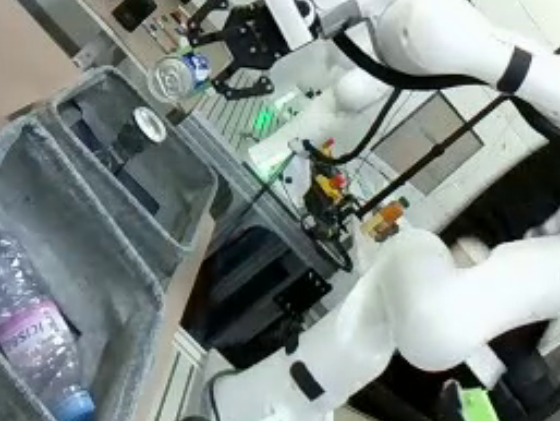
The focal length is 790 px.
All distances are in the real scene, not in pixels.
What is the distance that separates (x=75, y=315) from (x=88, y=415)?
0.132 metres

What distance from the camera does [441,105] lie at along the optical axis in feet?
8.298

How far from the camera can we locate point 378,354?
1.028 meters

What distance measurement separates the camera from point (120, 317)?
729mm

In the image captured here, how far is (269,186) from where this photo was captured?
6.747ft

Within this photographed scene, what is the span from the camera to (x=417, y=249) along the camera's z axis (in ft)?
3.319

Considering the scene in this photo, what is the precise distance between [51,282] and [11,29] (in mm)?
475

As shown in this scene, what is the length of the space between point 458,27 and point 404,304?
34.5 centimetres

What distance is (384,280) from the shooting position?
3.359ft

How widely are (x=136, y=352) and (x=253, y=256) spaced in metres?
1.954

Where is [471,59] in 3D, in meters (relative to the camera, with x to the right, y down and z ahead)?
(0.208, -0.161, 0.827)

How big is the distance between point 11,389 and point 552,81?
647mm

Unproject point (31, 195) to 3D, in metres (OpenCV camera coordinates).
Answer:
(-0.227, -0.014, 0.698)

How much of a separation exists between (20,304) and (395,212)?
1918mm

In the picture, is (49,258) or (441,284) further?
(441,284)

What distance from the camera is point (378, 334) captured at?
101.6 centimetres

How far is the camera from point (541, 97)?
835 millimetres

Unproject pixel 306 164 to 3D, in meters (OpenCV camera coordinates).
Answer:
(0.076, -0.130, 2.245)

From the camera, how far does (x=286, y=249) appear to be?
257.5 centimetres
